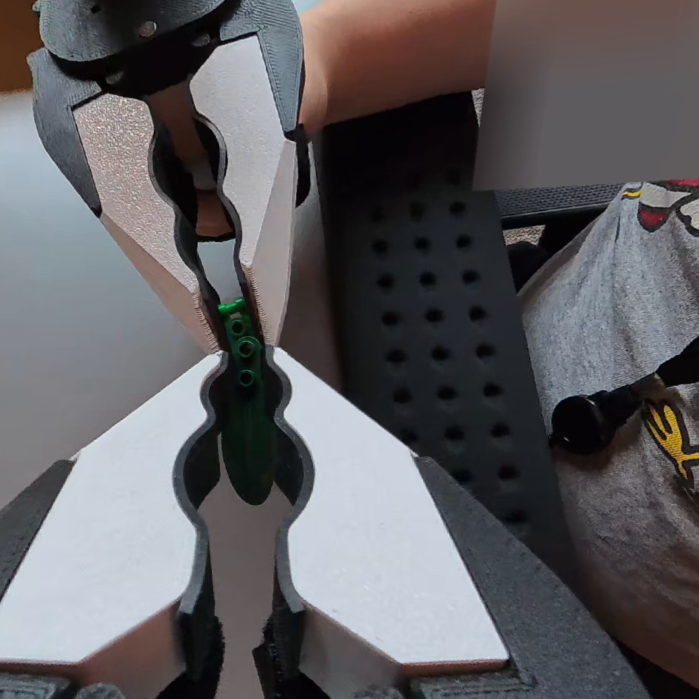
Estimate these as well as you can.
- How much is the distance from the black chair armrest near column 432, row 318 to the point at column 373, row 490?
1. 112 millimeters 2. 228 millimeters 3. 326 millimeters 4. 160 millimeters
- 2
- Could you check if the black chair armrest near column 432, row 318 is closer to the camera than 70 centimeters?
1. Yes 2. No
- 1
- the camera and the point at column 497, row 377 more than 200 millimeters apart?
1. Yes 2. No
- 1
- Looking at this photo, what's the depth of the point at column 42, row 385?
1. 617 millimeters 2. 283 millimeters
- 2
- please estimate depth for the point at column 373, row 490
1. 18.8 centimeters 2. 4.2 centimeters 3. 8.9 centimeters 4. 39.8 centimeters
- 3
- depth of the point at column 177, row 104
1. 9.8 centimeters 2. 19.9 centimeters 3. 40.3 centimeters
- 2
